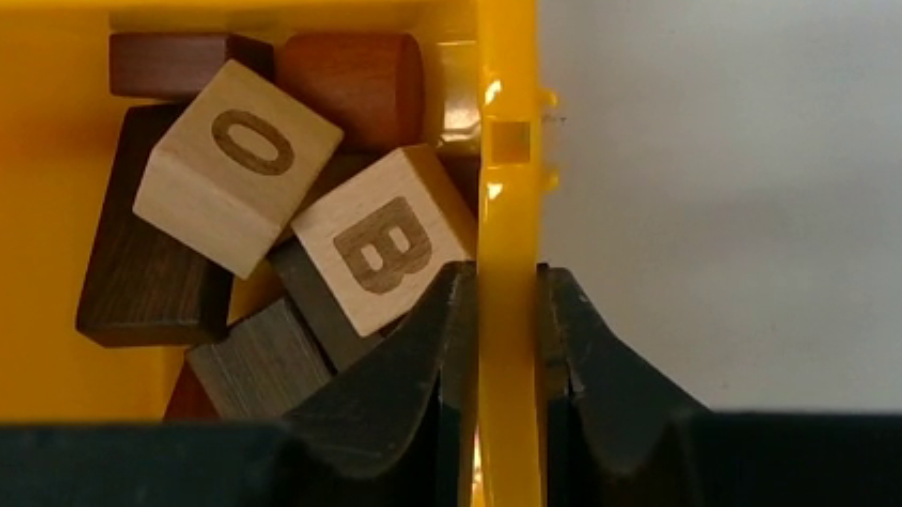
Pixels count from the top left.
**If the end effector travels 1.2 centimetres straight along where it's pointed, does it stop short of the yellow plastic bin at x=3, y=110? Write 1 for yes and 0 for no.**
1

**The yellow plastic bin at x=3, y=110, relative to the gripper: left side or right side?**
Left

